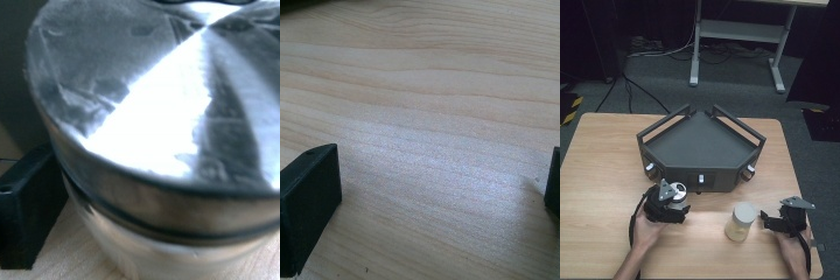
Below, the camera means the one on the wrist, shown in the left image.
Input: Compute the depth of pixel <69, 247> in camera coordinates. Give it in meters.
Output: 0.141
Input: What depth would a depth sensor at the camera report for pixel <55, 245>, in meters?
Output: 0.141
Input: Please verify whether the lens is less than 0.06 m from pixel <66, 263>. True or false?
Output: false
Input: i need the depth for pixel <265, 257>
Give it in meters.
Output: 0.141
